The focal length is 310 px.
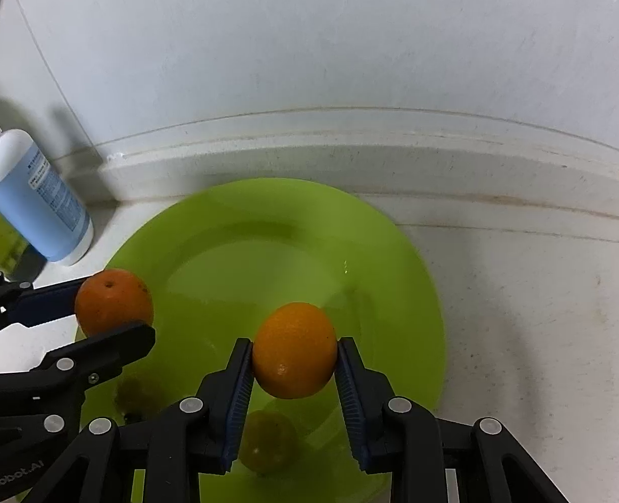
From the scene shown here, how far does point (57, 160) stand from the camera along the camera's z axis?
23.6cm

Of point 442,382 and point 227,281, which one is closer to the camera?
point 442,382

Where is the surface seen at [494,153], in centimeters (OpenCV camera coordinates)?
(12.6, -6.7, 17.7)

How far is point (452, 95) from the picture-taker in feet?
0.543

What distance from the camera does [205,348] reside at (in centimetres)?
16.4

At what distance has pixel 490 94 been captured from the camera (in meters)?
0.157

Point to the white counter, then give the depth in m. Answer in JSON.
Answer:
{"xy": [542, 319], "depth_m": 0.150}

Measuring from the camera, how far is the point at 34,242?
0.188m

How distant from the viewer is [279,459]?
4.28 inches

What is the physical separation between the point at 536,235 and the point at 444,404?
144 mm

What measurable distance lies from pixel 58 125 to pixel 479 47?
1.108 feet

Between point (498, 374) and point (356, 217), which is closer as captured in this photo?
point (498, 374)

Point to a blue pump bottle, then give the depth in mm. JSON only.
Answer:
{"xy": [33, 203], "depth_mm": 165}

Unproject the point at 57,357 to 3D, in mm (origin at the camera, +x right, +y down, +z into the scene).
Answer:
(-91, 38, 81)

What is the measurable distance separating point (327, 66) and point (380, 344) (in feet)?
0.526

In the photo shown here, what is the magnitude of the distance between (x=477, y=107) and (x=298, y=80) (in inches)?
4.64

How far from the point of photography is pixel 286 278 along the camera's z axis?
0.184 meters

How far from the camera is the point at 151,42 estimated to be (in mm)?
150

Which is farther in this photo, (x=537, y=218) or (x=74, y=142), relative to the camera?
(x=74, y=142)
